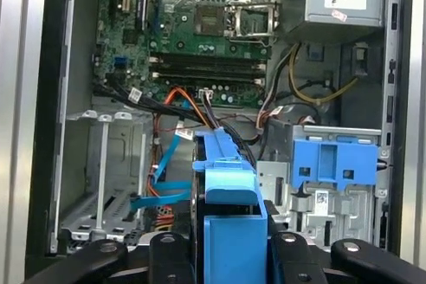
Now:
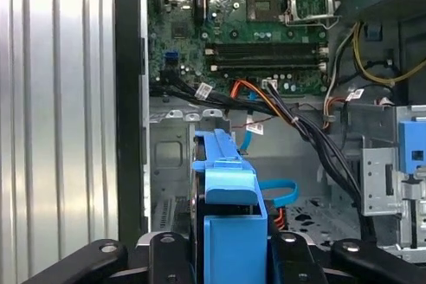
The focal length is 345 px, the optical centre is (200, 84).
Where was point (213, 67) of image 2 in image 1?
[154, 74]
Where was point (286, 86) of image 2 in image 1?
[223, 97]
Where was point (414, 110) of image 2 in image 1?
[306, 130]
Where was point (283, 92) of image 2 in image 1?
[221, 102]
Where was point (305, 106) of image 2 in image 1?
[240, 117]
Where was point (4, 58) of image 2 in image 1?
out of view
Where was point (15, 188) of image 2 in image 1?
out of view
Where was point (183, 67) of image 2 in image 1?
[129, 72]
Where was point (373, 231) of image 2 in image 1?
hidden
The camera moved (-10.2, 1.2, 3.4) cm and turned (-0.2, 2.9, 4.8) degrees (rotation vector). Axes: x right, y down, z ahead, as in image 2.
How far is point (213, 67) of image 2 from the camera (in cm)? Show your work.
Same point in image 1: (154, 74)
Lens distortion: small
Without the rotation = (154, 74) rotated by (0.2, -2.9, -4.8) degrees = (135, 77)
Disparity in x = 135 - 213 = -78 px
Pixels from centre = 135 - 200 = -65 px
Depth = (focal length * move right - pixels from centre * move ahead) / disparity = (345 * (-10.2) - (-65) * 3.4) / (-78) = (-3519 - (-221)) / (-78) = -3298 / (-78) = 42.3 cm
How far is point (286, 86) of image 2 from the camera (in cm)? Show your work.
Same point in image 1: (223, 97)
Lens distortion: small
Without the rotation = (223, 97) rotated by (0.2, -2.9, -4.8) degrees = (206, 95)
Disparity in x = 206 - 286 = -80 px
Pixels from centre = 206 - 200 = 6 px
Depth = (focal length * move right - pixels from centre * move ahead) / disparity = (345 * (-10.2) - 6 * 3.4) / (-80) = (-3519 - 20.4) / (-80) = -3539.4 / (-80) = 44.2 cm
